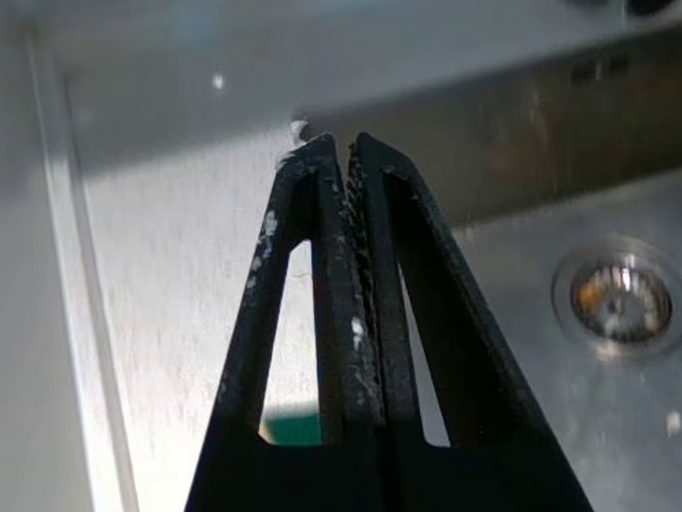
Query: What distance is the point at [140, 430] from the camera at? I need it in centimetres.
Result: Roughly 51.4cm
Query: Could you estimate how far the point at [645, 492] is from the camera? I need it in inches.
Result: Roughly 27.9in
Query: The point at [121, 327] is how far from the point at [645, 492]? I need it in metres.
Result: Roughly 0.422m
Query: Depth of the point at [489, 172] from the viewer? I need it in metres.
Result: Roughly 0.771m
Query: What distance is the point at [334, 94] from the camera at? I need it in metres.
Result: Roughly 0.647m
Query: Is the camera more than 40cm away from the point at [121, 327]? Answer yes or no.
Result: Yes
